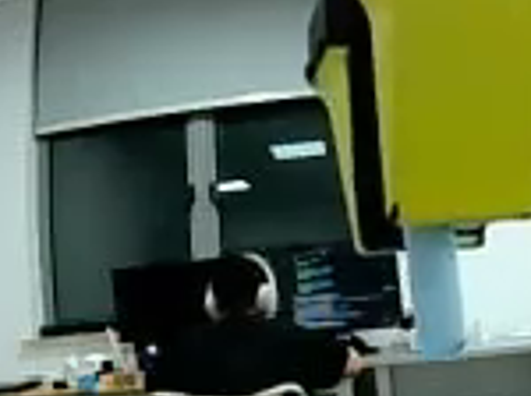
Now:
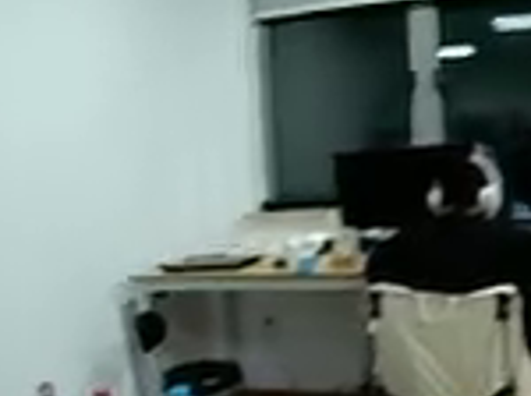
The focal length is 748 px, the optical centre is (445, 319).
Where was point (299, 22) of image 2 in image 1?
[79, 139]
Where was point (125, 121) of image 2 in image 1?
out of view
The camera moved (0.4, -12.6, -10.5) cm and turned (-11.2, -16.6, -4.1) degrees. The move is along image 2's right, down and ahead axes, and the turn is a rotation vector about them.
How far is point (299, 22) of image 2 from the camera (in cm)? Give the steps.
In image 1: (79, 139)
Lens distortion: too large to triangulate
Depth ≈ 317.9 cm
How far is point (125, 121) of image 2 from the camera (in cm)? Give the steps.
In image 1: out of view, so can't triangulate
Depth ≈ 268.6 cm
